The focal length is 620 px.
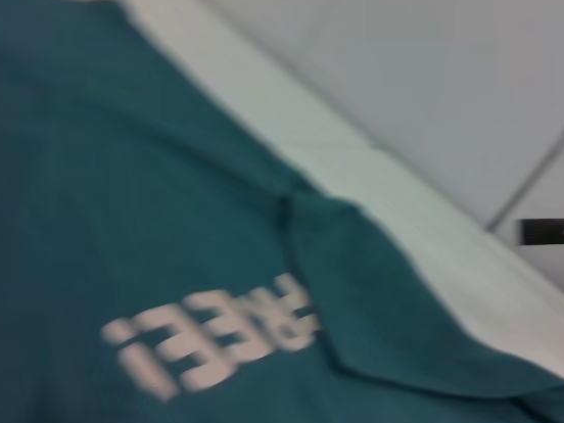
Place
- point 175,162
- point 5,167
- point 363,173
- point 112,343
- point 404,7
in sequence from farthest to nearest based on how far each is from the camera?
1. point 404,7
2. point 363,173
3. point 175,162
4. point 5,167
5. point 112,343

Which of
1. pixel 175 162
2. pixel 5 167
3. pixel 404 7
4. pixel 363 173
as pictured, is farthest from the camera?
pixel 404 7

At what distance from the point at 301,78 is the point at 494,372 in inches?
24.12

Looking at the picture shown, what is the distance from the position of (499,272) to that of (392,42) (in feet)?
1.187

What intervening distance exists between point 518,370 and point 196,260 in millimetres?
261

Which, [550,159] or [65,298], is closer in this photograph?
[65,298]

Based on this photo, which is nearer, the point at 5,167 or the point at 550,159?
the point at 5,167

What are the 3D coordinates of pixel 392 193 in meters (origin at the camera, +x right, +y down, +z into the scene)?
(0.132, -0.021, 0.744)

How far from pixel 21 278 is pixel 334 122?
62.3 cm

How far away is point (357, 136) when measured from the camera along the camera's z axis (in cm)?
87.5

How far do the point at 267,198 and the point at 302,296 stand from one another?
119 mm

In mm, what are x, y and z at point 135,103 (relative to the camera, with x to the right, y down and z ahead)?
(-128, -94, 544)

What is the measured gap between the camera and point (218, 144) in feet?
1.867

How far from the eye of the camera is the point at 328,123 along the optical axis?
2.780 feet

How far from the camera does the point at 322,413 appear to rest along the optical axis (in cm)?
34.5

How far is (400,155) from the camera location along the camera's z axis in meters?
0.891

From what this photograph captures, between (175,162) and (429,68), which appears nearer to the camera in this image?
(175,162)

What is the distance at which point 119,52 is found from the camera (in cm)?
62.5

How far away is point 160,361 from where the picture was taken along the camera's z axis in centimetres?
30.9

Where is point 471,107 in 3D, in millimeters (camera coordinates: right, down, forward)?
(250, -137, 827)

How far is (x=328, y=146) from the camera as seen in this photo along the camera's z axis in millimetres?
759

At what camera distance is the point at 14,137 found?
403 mm

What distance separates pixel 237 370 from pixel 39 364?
0.349ft
